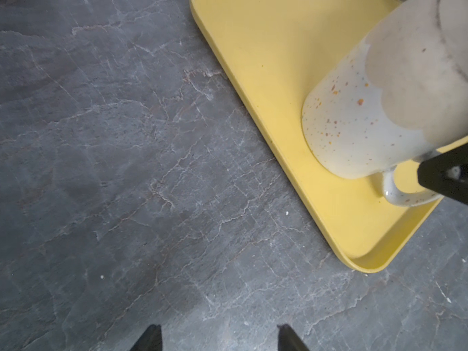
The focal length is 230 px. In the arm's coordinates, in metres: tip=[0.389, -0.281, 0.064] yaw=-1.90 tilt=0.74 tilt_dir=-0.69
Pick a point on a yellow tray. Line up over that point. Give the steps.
Yellow tray: pixel (266, 52)
Going straight down, the gripper lands at: (190, 308)
Error right in the picture ≈ 0.062 m
Error up in the picture ≈ 0.197 m
Picture right, in the arm's axes = (cos(yaw), sin(yaw)) = (cos(-1.90), sin(-1.90)) = (-0.323, -0.946)
Picture up, in the arm's axes = (-sin(yaw), cos(yaw)) = (0.946, -0.323)
Move = error right × picture right + error up × picture up = 0.062 × (-0.323, -0.946) + 0.197 × (0.946, -0.323) = (0.166, -0.122) m
New position = tip + move = (0.389, -0.281) + (0.166, -0.122) = (0.555, -0.403) m
Length of the move = √(0.166² + (-0.122)²) = 0.206 m
Already lined up (within 0.02 m)? 0.206 ≥ 0.02, so no
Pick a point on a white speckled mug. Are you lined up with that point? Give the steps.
White speckled mug: pixel (354, 125)
Going straight down, the gripper lands at: (190, 308)
Error right in the picture ≈ 0.102 m
Error up in the picture ≈ 0.114 m
Picture right, in the arm's axes = (cos(yaw), sin(yaw)) = (cos(-1.90), sin(-1.90)) = (-0.323, -0.946)
Picture up, in the arm's axes = (-sin(yaw), cos(yaw)) = (0.946, -0.323)
Move = error right × picture right + error up × picture up = 0.102 × (-0.323, -0.946) + 0.114 × (0.946, -0.323) = (0.075, -0.133) m
New position = tip + move = (0.389, -0.281) + (0.075, -0.133) = (0.464, -0.414) m
Length of the move = √(0.075² + (-0.133)²) = 0.153 m
Lined up (within 0.02 m)? 0.153 ≥ 0.02, so no
